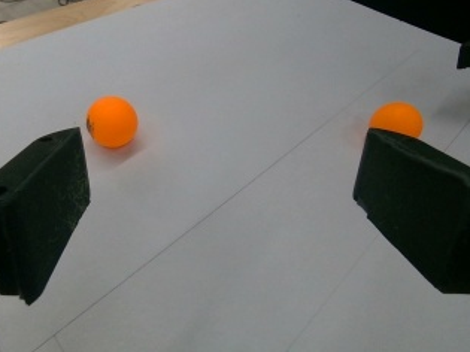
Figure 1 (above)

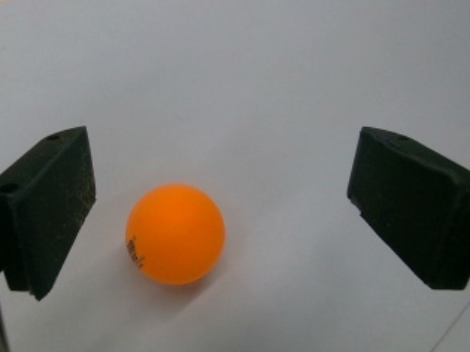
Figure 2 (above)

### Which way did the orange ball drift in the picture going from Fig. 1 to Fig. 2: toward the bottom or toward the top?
toward the bottom

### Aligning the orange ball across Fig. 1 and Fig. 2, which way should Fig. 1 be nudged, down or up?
down

